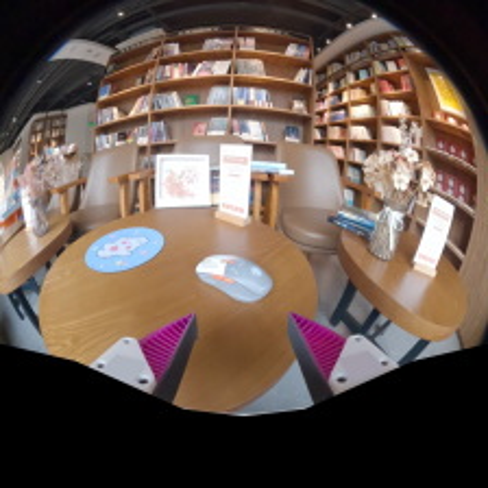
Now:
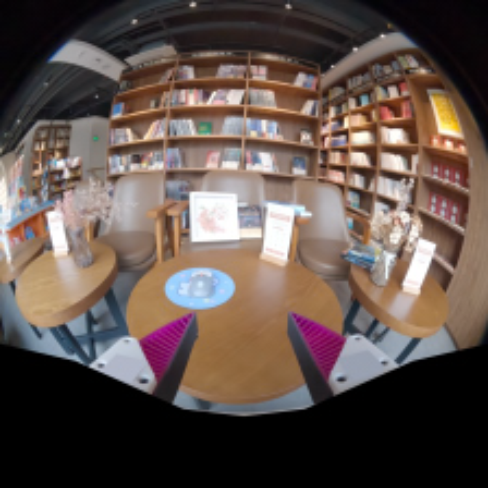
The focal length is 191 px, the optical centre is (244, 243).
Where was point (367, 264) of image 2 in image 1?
[364, 230]
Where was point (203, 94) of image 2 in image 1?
[188, 68]
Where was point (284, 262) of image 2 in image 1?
[243, 221]
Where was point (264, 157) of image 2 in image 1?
[253, 126]
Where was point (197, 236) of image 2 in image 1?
[162, 202]
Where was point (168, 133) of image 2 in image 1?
[153, 108]
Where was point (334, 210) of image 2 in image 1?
[327, 175]
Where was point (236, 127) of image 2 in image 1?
[222, 96]
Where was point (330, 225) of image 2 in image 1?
[322, 192]
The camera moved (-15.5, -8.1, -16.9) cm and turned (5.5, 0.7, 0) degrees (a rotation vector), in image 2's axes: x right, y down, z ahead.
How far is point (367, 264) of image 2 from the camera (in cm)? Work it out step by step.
In image 1: (364, 230)
Lens distortion: too large to triangulate
Depth: about 68.7 cm
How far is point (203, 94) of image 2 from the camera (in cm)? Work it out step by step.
In image 1: (188, 68)
Lens distortion: too large to triangulate
Depth: about 159.1 cm
